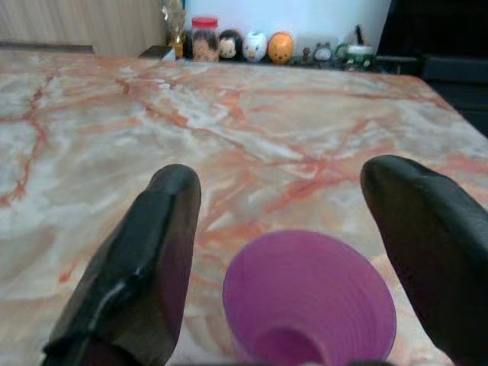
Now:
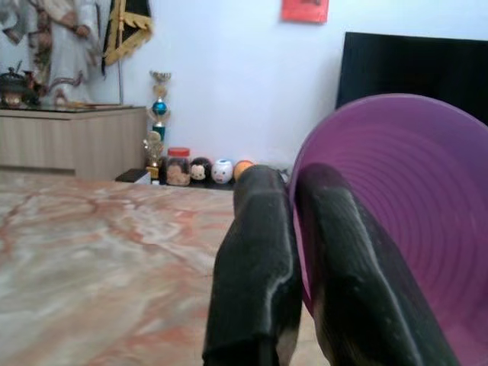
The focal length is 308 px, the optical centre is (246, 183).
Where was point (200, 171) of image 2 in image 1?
[229, 46]
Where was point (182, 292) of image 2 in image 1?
[247, 183]
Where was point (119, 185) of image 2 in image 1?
[146, 62]
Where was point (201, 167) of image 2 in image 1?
[231, 42]
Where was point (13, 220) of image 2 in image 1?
[40, 104]
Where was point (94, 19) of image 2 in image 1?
out of view
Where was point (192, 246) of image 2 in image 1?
[246, 131]
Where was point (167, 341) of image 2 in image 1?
[243, 237]
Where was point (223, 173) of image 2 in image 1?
[256, 49]
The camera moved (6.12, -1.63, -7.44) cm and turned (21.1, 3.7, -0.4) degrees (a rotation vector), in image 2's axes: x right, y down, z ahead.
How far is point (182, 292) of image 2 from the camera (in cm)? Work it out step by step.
Match in image 1: (247, 183)
Lens distortion: small
With the camera's turn undone = (247, 183) rotated by (-21.1, -3.7, 0.4) degrees = (226, 302)
Disparity in x = 226 - 182 = 44 px
Pixels from centre = 226 - 246 = -20 px
Depth = (focal length × move right - pixels from centre × move ahead) / disparity = (308 × 6.12 - (-20) × (-7.44)) / 44 = (1884.96 - 148.8) / 44 = 1736.16 / 44 = 39.5 cm
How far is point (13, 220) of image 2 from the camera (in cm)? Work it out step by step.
Match in image 1: (40, 104)
Lens distortion: small
With the camera's turn undone = (40, 104) rotated by (-21.1, -3.7, 0.4) degrees = (16, 217)
Disparity in x = 16 - 13 = 3 px, too small to triangulate
Estimated depth ≈ 53.7 cm
